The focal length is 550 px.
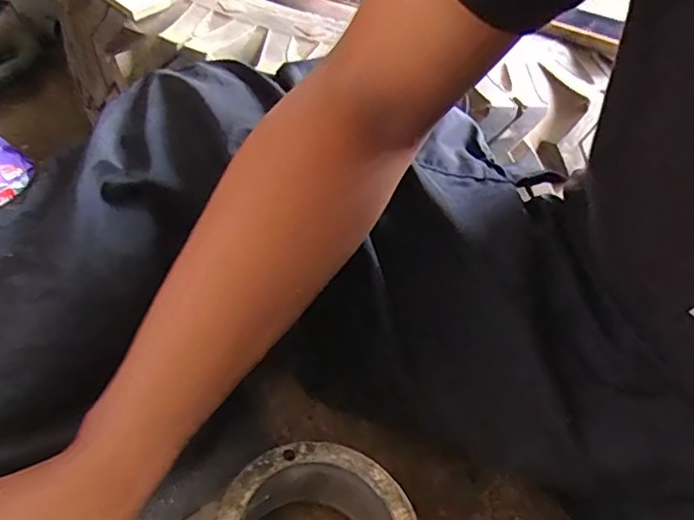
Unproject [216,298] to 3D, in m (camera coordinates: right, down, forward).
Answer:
(-0.067, 0.020, 0.276)

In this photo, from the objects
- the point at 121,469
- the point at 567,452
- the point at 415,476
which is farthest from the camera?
the point at 415,476

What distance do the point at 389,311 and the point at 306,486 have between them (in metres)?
0.138

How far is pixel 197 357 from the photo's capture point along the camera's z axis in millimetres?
275

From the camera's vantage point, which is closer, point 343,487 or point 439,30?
point 439,30

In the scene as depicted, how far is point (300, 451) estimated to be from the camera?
0.359m

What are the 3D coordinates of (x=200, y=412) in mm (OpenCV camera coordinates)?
(-77, 80, 280)

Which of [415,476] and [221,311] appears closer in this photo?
[221,311]

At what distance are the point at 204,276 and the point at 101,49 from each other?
0.349m

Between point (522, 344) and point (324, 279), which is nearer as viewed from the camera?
point (324, 279)

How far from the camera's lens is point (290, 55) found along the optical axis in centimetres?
49.6

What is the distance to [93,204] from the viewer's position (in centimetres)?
35.7

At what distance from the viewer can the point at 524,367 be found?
36.4 centimetres

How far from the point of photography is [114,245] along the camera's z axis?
1.168 ft

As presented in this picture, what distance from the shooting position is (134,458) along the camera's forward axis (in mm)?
253

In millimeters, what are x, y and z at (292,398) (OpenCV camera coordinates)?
(-47, 118, 459)

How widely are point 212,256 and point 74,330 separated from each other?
0.123 meters

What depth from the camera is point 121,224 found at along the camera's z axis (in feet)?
1.183

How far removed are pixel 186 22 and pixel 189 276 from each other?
32.0 cm

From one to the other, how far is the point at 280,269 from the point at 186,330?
57 mm

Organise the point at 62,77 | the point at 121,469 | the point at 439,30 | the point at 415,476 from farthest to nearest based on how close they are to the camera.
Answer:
the point at 62,77 > the point at 415,476 > the point at 439,30 > the point at 121,469

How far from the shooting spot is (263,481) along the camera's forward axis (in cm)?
34.1

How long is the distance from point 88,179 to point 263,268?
0.532 ft
